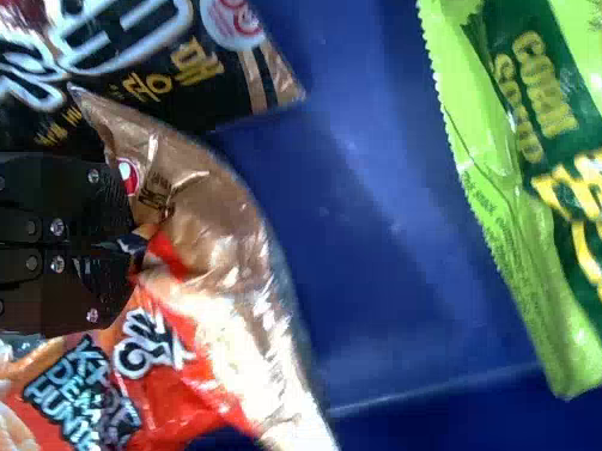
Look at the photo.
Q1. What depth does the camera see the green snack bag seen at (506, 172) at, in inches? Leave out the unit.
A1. 5.3

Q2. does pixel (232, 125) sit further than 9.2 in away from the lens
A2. no

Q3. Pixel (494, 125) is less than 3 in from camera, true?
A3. no

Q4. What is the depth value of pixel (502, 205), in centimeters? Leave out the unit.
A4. 14.2

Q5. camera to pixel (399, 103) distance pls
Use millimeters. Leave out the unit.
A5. 173

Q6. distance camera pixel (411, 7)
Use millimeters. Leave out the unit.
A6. 165

